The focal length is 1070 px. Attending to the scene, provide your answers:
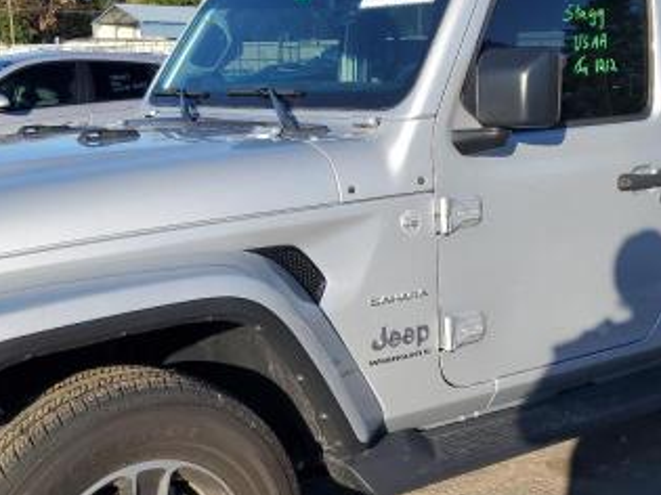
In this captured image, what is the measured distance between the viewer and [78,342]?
2535 mm

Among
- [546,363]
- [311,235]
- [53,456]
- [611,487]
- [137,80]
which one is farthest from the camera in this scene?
[137,80]

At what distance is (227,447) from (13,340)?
632 millimetres

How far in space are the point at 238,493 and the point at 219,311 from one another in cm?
50

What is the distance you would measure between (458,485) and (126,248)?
226 cm

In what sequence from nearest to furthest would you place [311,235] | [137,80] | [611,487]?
[311,235], [611,487], [137,80]

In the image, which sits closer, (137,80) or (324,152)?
(324,152)

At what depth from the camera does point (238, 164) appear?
2.96 metres

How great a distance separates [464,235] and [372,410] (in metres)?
0.61

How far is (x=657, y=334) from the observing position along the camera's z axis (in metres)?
3.95

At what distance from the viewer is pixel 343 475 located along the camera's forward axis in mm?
3073

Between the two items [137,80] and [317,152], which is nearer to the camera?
[317,152]

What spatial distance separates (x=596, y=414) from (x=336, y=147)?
4.36ft

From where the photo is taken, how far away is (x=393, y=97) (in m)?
3.28

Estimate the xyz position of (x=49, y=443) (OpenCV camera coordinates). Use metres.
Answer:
(-0.66, 0.46, 2.49)

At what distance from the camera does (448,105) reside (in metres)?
3.24

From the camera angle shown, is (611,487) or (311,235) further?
(611,487)

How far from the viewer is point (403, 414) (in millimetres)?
3251

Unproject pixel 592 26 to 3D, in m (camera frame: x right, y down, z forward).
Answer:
(0.90, -0.76, 3.73)

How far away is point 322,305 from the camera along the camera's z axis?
3023mm

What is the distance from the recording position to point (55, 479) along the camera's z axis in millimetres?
2501

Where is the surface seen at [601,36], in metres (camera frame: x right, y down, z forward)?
(0.94, -0.73, 3.75)

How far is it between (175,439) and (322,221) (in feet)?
2.44
